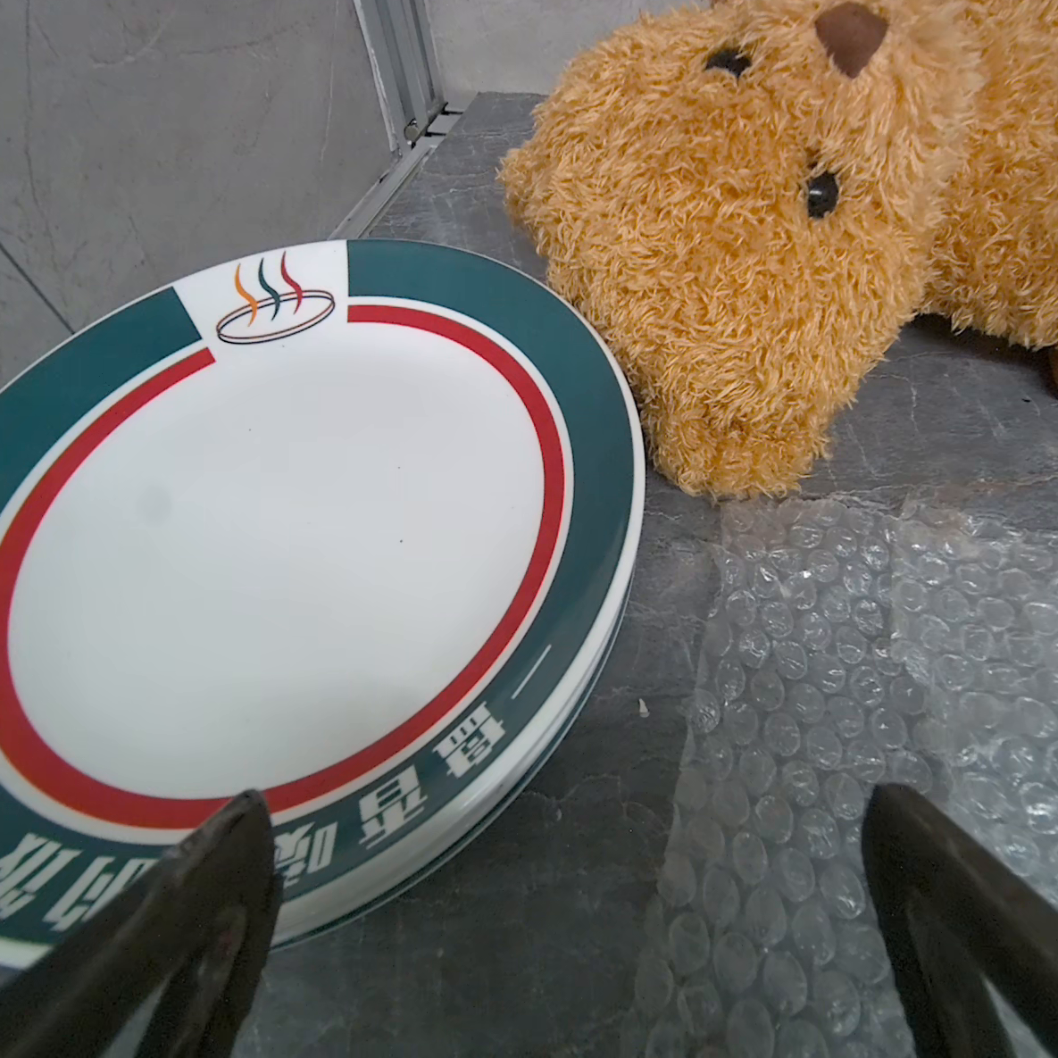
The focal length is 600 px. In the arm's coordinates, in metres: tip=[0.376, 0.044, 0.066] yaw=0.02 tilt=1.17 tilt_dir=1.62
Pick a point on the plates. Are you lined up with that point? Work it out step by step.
Plates: pixel (273, 543)
Spot straight below the gripper: (586, 902)
Offset right in the picture ≈ -0.089 m
Offset up in the picture ≈ 0.083 m
Picture right, in the arm's axes = (cos(yaw), sin(yaw)) = (cos(0.02), sin(0.02)) = (1.000, 0.020)
Picture up, in the arm's axes = (-sin(yaw), cos(yaw)) = (-0.020, 1.000)
Move = offset right × picture right + offset up × picture up = -0.089 × (1.000, 0.020) + 0.083 × (-0.020, 1.000) = (-0.091, 0.081) m
Target = tip + move = (0.376, 0.044) + (-0.091, 0.081) = (0.285, 0.125) m
Length of the move = √((-0.091)² + 0.081²) = 0.122 m
Lined up (within 0.02 m)? 0.122 ≥ 0.02, so no
